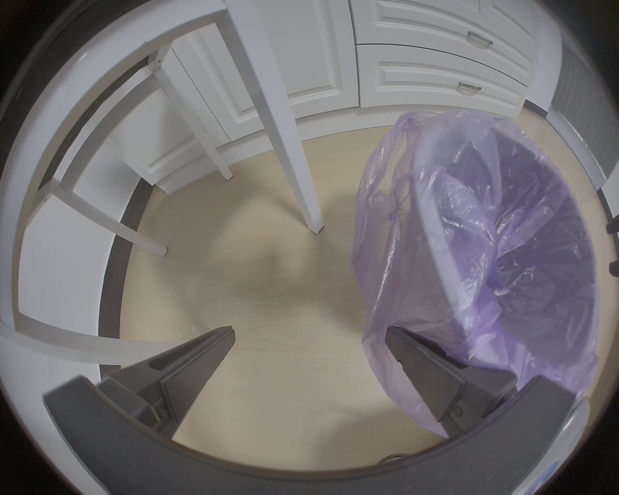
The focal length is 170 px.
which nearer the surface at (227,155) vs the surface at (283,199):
surface at (283,199)
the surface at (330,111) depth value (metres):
0.41
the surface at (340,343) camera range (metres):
0.26
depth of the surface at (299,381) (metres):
0.24
